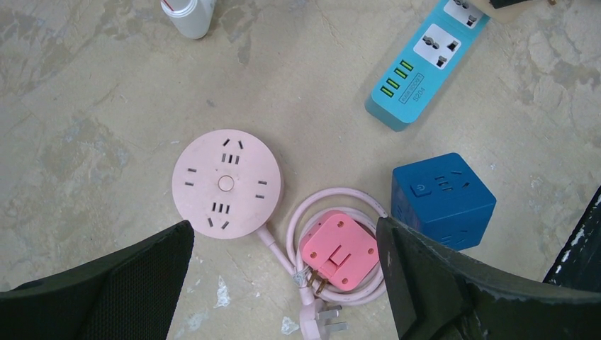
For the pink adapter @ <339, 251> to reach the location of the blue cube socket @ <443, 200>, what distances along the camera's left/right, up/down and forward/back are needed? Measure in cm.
7.3 cm right / 4.9 cm up / 4.5 cm back
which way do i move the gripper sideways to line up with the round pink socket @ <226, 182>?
left
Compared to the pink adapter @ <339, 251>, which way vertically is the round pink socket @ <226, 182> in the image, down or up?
up
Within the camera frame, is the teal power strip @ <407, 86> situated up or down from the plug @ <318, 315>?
up
